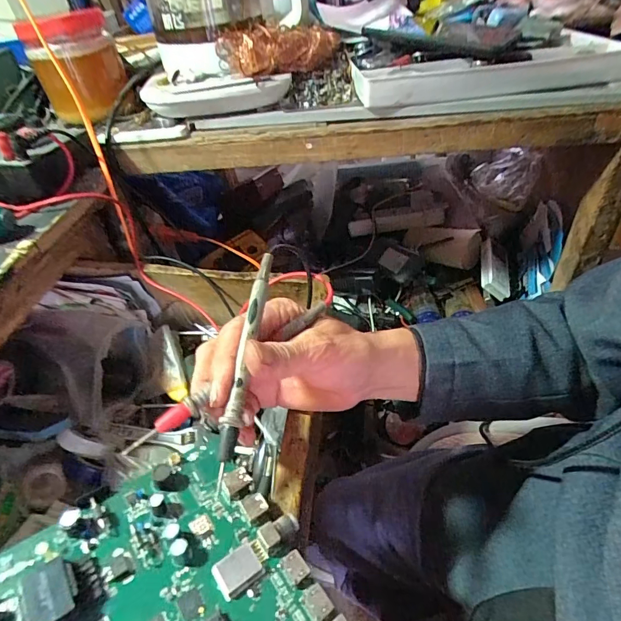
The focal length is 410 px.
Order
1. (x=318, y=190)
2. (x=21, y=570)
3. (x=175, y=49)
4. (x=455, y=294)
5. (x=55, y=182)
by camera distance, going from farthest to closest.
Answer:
(x=318, y=190) > (x=455, y=294) > (x=175, y=49) > (x=55, y=182) > (x=21, y=570)

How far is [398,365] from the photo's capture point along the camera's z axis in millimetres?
309

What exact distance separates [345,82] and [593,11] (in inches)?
79.36

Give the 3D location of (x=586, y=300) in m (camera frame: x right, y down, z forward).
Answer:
(0.224, -0.008, 0.334)

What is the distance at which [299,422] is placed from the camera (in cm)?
31.0

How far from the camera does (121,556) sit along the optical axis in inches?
9.35

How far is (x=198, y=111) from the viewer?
443mm

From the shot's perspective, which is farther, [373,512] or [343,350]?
[373,512]

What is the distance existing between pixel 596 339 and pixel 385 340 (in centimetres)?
15.8

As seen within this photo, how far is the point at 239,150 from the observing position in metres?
0.447

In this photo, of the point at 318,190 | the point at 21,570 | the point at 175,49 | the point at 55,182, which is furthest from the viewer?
the point at 318,190

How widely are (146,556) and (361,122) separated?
41.7 centimetres

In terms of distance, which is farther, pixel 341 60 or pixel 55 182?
pixel 341 60

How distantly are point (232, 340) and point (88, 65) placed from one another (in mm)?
400

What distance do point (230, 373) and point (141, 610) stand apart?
13.3 centimetres

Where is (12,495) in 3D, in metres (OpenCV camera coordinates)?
(-0.245, 0.152, 0.337)

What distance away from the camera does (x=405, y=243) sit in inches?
29.63

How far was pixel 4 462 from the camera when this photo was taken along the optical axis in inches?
13.43

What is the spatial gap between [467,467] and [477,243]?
15.85 inches

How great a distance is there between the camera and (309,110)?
0.448 m

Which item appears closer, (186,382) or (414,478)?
(186,382)

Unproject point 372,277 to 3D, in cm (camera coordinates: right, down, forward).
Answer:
(10.8, -5.7, 71.3)

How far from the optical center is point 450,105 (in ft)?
1.366
